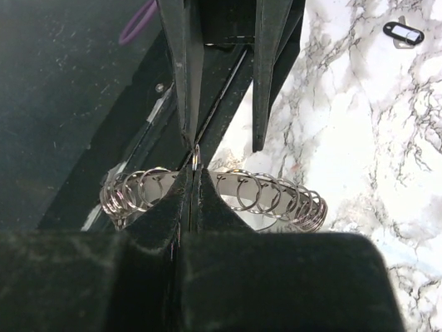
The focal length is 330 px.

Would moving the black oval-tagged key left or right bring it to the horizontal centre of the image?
left
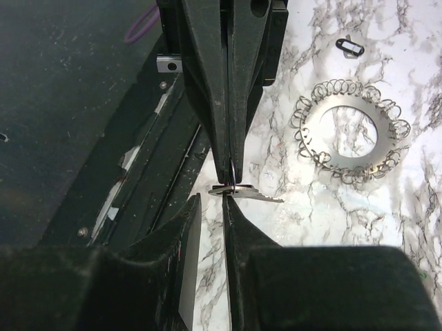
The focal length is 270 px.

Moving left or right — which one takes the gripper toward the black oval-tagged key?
right
